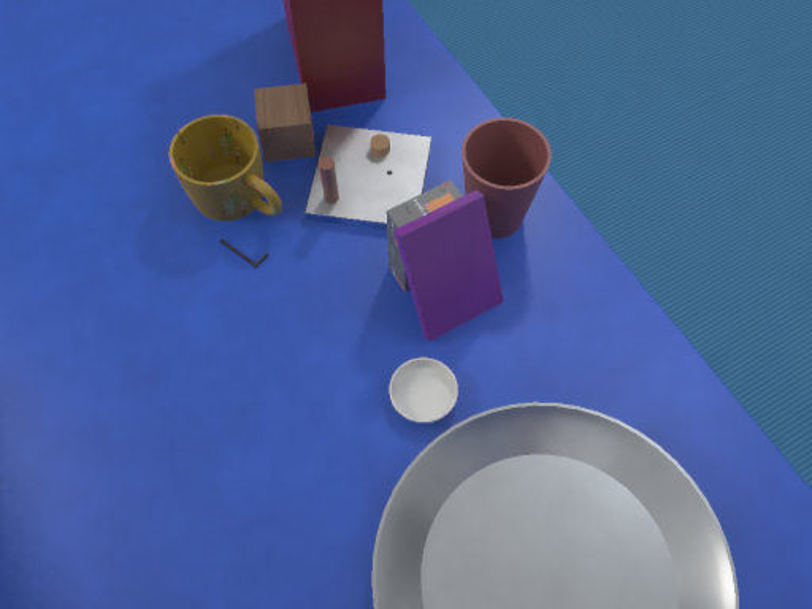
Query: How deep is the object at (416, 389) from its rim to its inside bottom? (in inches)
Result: 0.4in
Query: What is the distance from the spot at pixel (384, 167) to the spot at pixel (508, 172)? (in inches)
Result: 4.7in
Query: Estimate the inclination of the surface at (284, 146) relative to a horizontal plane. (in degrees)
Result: 90 degrees
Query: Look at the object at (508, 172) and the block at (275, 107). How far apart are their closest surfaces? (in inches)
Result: 6.0in
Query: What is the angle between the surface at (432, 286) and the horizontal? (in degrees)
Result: 64 degrees
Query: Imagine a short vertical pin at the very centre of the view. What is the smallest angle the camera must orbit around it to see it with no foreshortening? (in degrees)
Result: 63 degrees
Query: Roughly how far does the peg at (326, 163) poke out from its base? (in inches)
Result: 2.1in
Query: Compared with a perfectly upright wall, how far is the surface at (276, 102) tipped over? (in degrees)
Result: 90 degrees
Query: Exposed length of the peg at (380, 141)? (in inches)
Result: 0.4in
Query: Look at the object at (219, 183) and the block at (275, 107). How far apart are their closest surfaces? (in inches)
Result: 0.4in
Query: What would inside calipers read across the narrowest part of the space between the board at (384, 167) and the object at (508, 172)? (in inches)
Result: 1.7in
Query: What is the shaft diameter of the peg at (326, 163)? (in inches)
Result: 0.6in
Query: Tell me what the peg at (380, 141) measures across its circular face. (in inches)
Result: 0.7in
